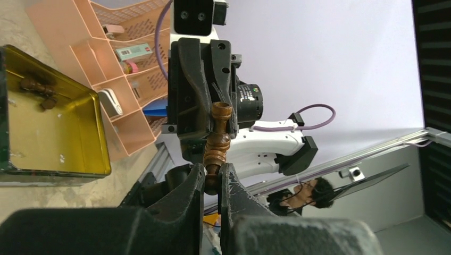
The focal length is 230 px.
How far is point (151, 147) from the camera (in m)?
0.736
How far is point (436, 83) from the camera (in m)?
2.114
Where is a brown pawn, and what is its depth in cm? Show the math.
Pixel: (218, 138)
Edges: (206, 146), (226, 150)
Apparent size = √((226 - 206)² + (150 - 146)²) = 20 px
Actual size ≈ 1.4 cm
Depth = focal length × actual size / apparent size = 230 × 1.4 / 20 = 16.1 cm
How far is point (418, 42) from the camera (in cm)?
214.3
